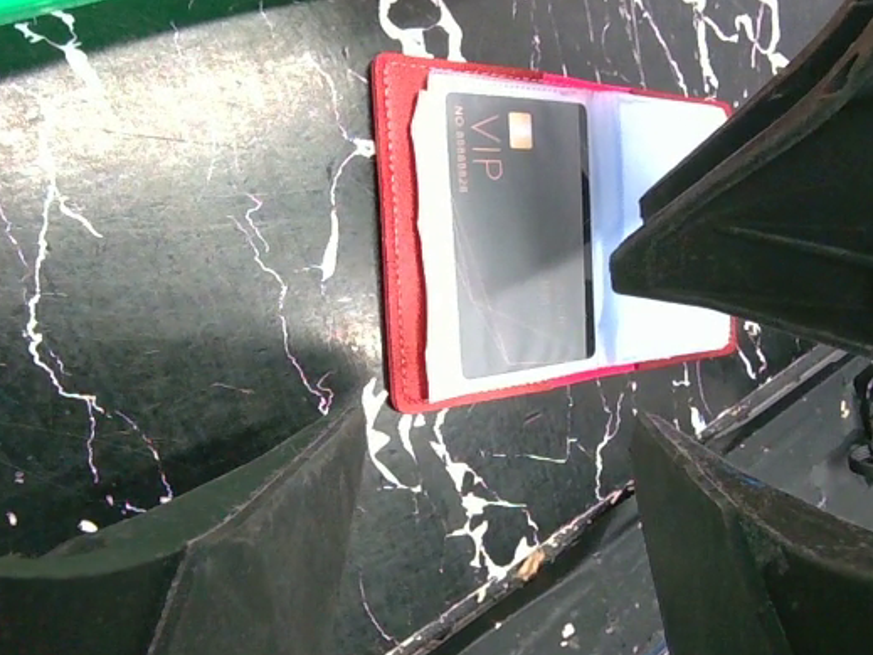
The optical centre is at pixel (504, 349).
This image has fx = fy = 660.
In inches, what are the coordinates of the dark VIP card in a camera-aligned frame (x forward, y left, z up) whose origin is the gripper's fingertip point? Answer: (2.2, -0.3, 3.2)
